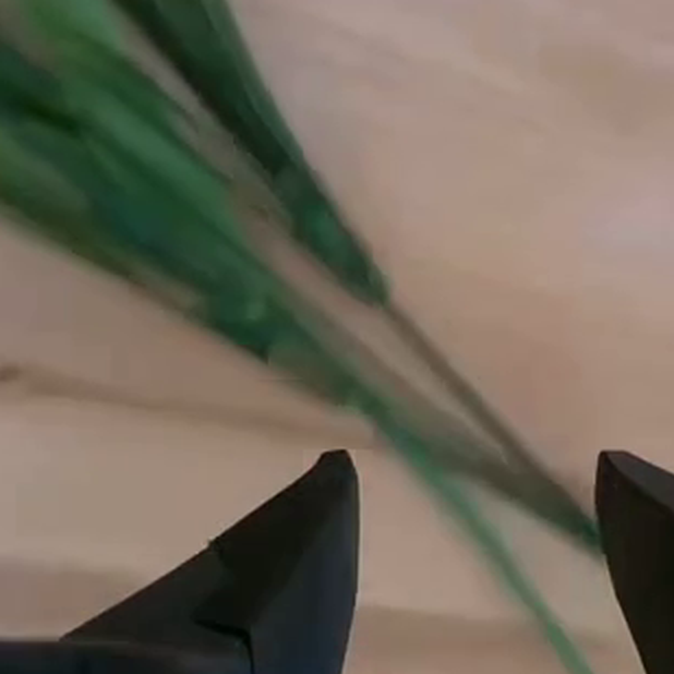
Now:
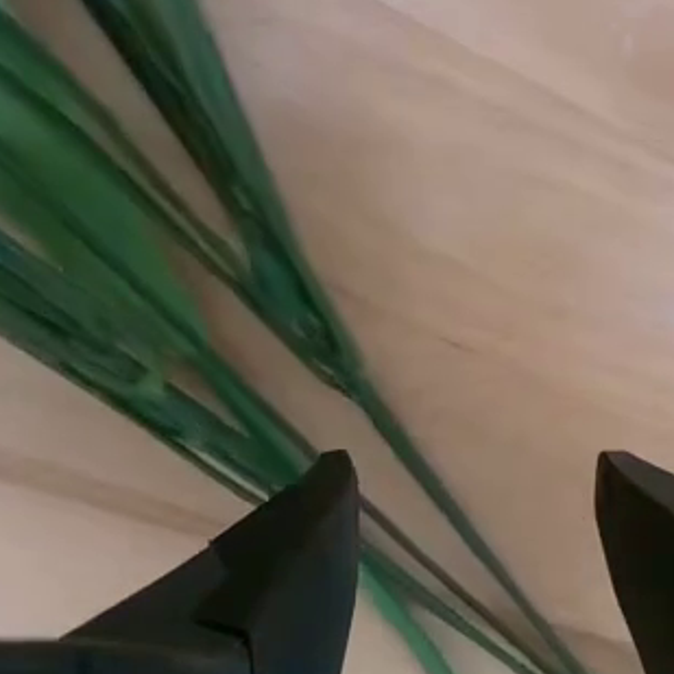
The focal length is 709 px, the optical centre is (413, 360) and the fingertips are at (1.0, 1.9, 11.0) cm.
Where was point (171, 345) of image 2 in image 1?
[259, 285]
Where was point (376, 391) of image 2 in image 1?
[395, 303]
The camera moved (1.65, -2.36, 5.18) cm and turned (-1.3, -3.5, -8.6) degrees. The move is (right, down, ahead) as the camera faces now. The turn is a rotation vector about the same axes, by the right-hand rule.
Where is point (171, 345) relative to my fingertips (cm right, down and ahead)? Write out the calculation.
Same point in image 1: (259, 285)
Lens distortion: small
Corrected for the turn = (259, 285) rotated by (1.3, 3.5, 8.6) degrees = (317, 251)
Shift in x = 317 − 171 = 146 px
Pixels from centre = 317 − 413 = -96 px
Depth = (focal length × move right − pixels from centre × move ahead) ÷ shift = (709 × 1.65 − (-96) × 5.18) ÷ 146 = (1169.85 − (-497.28)) ÷ 146 = 1667.13 ÷ 146 = 11.4 cm
Right of the camera = (x − centre x) × depth ÷ focal length = (171 − 413) × 11.4 ÷ 709 = -3.9 cm
Down from the camera = (y − centre y) × depth ÷ focal length = (345 − 360) × 11.4 ÷ 709 = -0.2 cm
From the fingertips = (right, down, depth) − fingertips = (-3.9, -0.2, 11.4) − (1.0, 1.9, 11.0) = (-4.9, -2.1, 0.4) cm
Would the fingertips close on that exact spot? no
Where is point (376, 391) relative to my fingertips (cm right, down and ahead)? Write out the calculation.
Same point in image 1: (395, 303)
Lens distortion: small
Corrected for the turn = (395, 303) rotated by (1.3, 3.5, 8.6) degrees = (448, 288)
Shift in y = 288 − 391 = -103 px
Pixels from centre = 288 − 360 = -72 px
Depth = (focal length × move down − pixels from centre × move ahead) ÷ shift = (709 × (-2.36) − (-72) × 5.18) ÷ (-103) = (-1673.24 − (-372.96)) ÷ (-103) = -1300.28 ÷ (-103) = 12.6 cm
Right of the camera = (x − centre x) × depth ÷ focal length = (376 − 413) × 12.6 ÷ 709 = -0.7 cm
Down from the camera = (y − centre y) × depth ÷ focal length = (391 − 360) × 12.6 ÷ 709 = 0.6 cm
From the fingertips = (right, down, depth) − fingertips = (-0.7, 0.6, 12.6) − (1.0, 1.9, 11.0) = (-1.7, -1.3, 1.6) cm
Would the fingertips close on that exact spot? no
